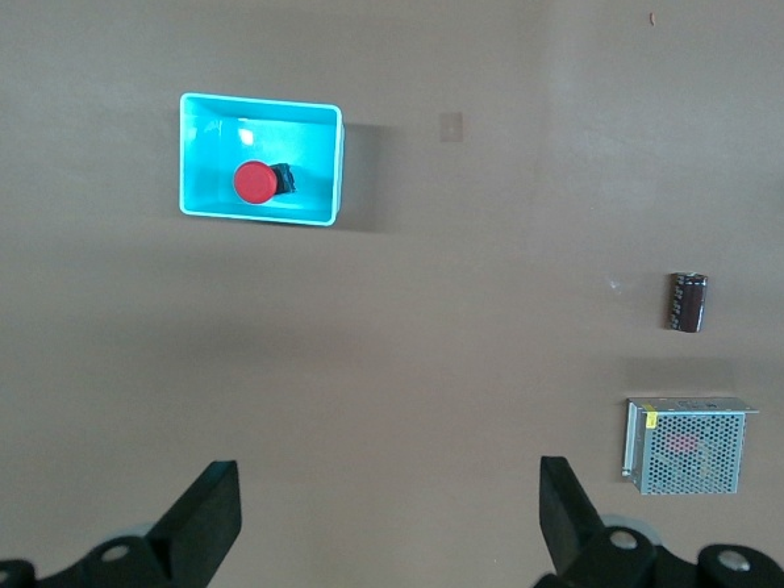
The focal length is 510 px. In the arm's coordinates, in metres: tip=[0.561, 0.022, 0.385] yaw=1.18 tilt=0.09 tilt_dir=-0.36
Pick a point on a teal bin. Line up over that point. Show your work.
Teal bin: pixel (294, 159)
Going straight down, the gripper lands at: (414, 270)
Error right in the image ≈ -0.125 m
Error up in the image ≈ 0.119 m
Image right, in the arm's axes = (cos(yaw), sin(yaw)) = (cos(1.18), sin(1.18)) = (0.381, 0.925)
Image up, in the arm's axes = (-sin(yaw), cos(yaw)) = (-0.925, 0.381)
Move = error right · image right + error up · image up = -0.125 · (0.381, 0.925) + 0.119 · (-0.925, 0.381) = (-0.158, -0.070) m
New position = tip + move = (0.561, 0.022) + (-0.158, -0.070) = (0.403, -0.048) m
Length of the move = √((-0.158)² + (-0.070)²) = 0.173 m
Lined up before the move (within 0.02 m)? 0.173 ≥ 0.02, so no
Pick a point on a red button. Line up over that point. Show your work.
Red button: pixel (255, 180)
Going straight down, the gripper lands at: (414, 270)
Error right in the image ≈ -0.141 m
Error up in the image ≈ 0.098 m
Image right, in the arm's axes = (cos(yaw), sin(yaw)) = (cos(1.18), sin(1.18)) = (0.381, 0.925)
Image up, in the arm's axes = (-sin(yaw), cos(yaw)) = (-0.925, 0.381)
Move = error right · image right + error up · image up = -0.141 · (0.381, 0.925) + 0.098 · (-0.925, 0.381) = (-0.144, -0.093) m
New position = tip + move = (0.561, 0.022) + (-0.144, -0.093) = (0.417, -0.071) m
Length of the move = √((-0.144)² + (-0.093)²) = 0.171 m
Lined up before the move (within 0.02 m)? 0.171 ≥ 0.02, so no
